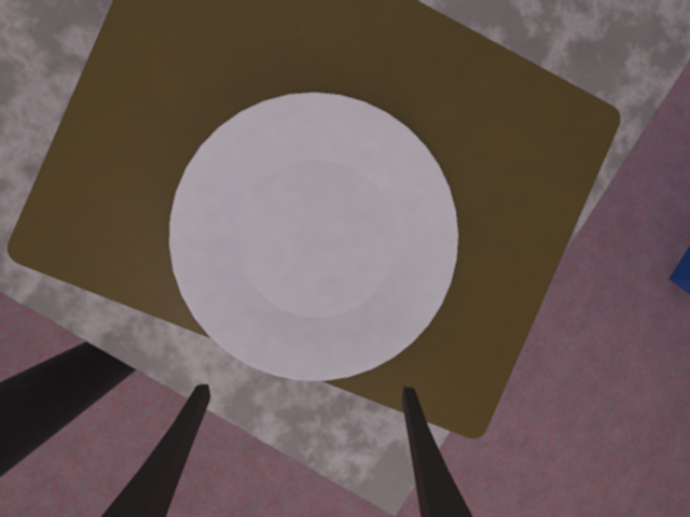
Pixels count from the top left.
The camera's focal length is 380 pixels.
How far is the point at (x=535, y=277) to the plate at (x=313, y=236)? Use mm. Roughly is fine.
240

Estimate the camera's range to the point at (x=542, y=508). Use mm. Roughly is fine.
1295

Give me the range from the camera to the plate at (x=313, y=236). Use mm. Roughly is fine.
372

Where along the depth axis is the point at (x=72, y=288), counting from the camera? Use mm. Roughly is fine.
354

